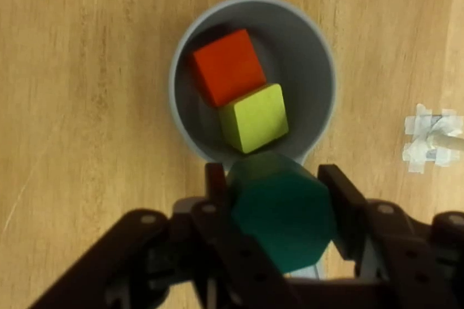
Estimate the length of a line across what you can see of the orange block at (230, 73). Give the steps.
True span: about 3.4 cm
Endpoints: (215, 40), (241, 96)
Span in the image = sqrt((241 - 215)^2 + (96 - 40)^2) = 62 px
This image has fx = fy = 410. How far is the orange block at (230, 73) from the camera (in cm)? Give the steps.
Distance = focal length * true span / span in the image = 410 * 3.4 / 62 = 22.5 cm
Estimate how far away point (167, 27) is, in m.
0.24
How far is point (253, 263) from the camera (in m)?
0.09
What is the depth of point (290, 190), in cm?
14.3
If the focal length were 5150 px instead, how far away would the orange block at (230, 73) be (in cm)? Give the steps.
Distance = focal length * true span / span in the image = 5150 * 3.4 / 62 = 282.4 cm
